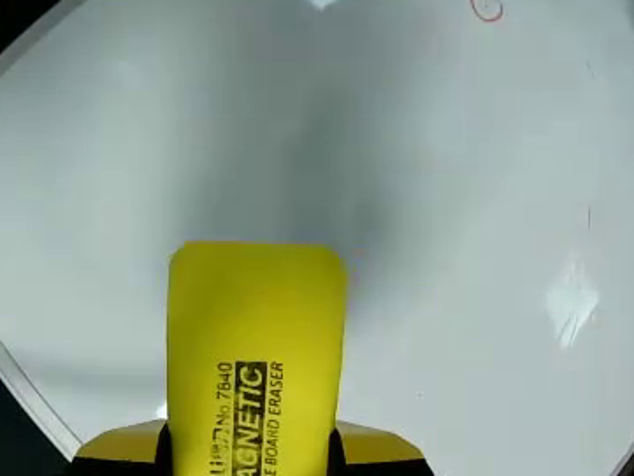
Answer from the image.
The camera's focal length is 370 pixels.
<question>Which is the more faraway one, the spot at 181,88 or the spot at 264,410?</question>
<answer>The spot at 181,88</answer>
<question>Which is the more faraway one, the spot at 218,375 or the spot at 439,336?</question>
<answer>The spot at 439,336</answer>
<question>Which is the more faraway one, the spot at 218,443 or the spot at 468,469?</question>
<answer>The spot at 468,469</answer>
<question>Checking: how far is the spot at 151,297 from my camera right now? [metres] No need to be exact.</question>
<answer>Approx. 0.16 m</answer>
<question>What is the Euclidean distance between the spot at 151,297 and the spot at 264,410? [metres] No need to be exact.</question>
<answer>Approx. 0.10 m</answer>
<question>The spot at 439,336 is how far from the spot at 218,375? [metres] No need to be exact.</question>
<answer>Approx. 0.13 m</answer>
